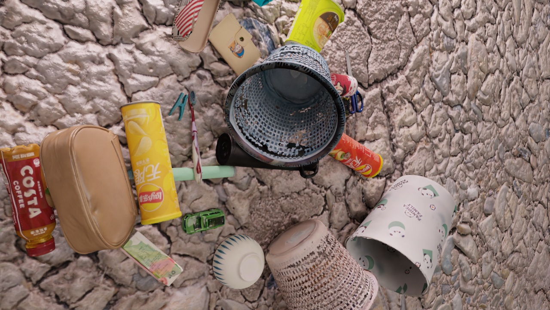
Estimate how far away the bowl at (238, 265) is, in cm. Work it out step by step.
Edge pixels: (238, 234), (238, 289)
Real span across the view: about 11.8 cm
Span in the image = 289 - 234 = 55 px
Focal length: about 390 px
Distance from the camera = focal length * real span / span in the image = 390 * 11.8 / 55 = 83.7 cm
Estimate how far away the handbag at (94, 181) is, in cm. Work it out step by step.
Edge pixels: (74, 125), (107, 249)
Real span across the view: about 21.1 cm
Span in the image = sqrt((107 - 74)^2 + (249 - 125)^2) = 128 px
Distance from the camera = focal length * real span / span in the image = 390 * 21.1 / 128 = 64.3 cm
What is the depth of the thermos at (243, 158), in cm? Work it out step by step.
Edge pixels: (216, 145), (314, 175)
Real span across the view: about 22.8 cm
Span in the image = sqrt((314 - 216)^2 + (175 - 145)^2) = 102 px
Distance from the camera = focal length * real span / span in the image = 390 * 22.8 / 102 = 87.2 cm
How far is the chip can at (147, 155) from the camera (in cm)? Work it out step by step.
Edge pixels: (139, 101), (161, 222)
Real span across the view: about 22.0 cm
Span in the image = sqrt((161 - 139)^2 + (222 - 101)^2) = 123 px
Distance from the camera = focal length * real span / span in the image = 390 * 22.0 / 123 = 69.8 cm
